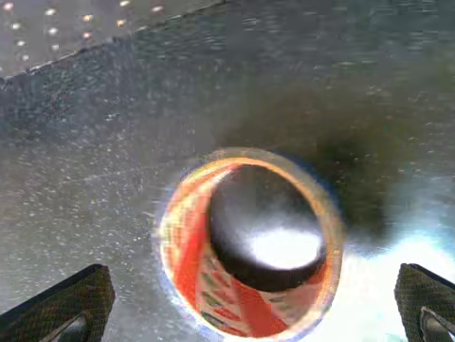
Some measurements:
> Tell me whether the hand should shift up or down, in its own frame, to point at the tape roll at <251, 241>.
Down
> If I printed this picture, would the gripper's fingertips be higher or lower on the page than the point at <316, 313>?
Higher
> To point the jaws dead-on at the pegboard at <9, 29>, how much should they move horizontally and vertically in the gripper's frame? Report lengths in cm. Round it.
Left 15 centimetres and up 6 centimetres
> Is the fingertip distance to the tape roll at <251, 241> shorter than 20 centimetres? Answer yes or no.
Yes
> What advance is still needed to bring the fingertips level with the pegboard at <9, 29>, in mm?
Roughly 130 millimetres
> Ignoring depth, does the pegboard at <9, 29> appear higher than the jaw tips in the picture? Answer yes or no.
Yes
